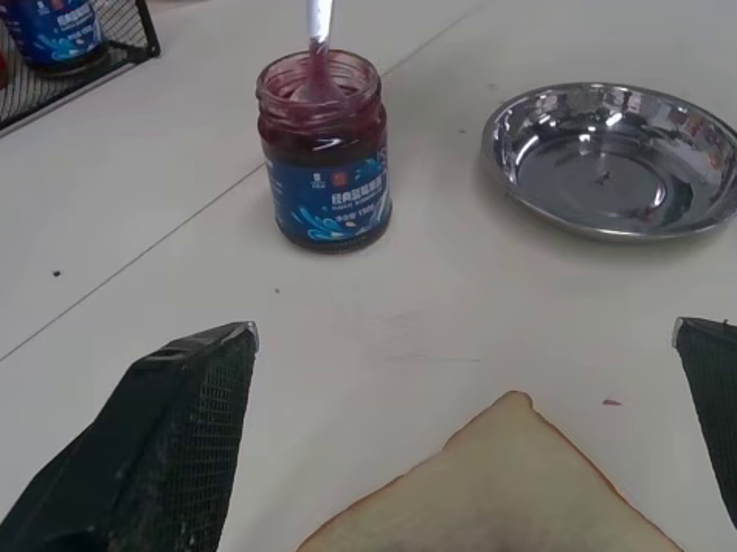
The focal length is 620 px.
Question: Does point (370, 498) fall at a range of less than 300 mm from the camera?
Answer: yes

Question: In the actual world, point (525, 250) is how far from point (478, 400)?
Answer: 91 mm

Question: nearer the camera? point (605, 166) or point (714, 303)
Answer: point (714, 303)

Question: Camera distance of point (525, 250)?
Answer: 291 mm

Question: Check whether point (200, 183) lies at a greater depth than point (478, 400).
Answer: yes

